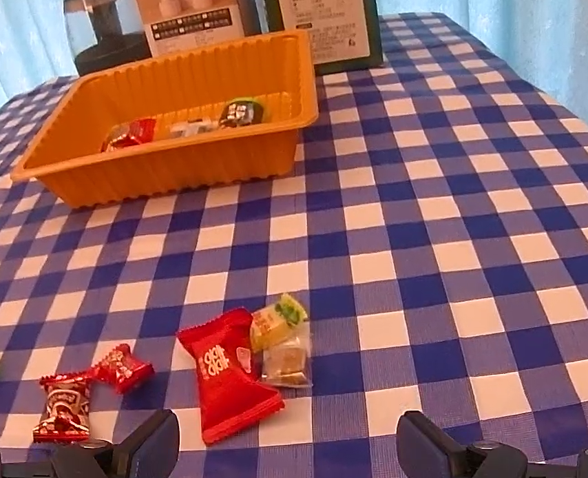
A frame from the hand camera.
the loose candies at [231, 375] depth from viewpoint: 252 millimeters.
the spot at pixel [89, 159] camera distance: 402 millimeters.
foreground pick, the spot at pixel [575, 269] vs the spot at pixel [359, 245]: The spot at pixel [575, 269].
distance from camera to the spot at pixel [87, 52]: 712 millimeters.
